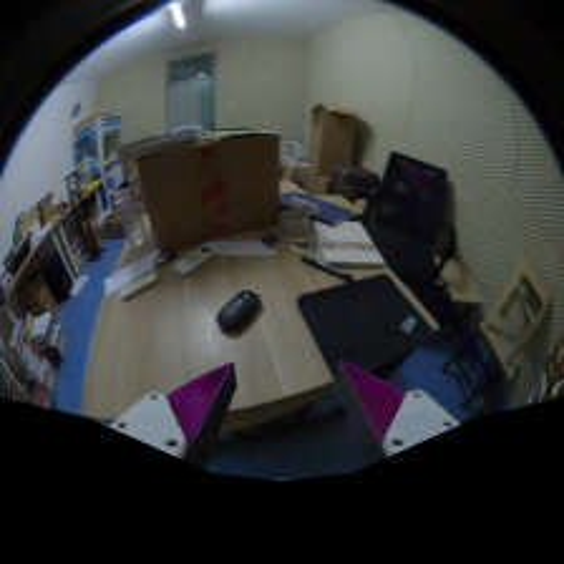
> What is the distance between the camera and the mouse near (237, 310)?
16.0 in
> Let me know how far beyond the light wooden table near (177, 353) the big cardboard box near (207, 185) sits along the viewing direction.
7.0 in
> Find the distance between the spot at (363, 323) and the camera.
16.1 in
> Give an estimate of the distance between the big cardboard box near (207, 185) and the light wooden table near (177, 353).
17.1 in
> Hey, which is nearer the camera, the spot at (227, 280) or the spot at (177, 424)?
The spot at (177, 424)
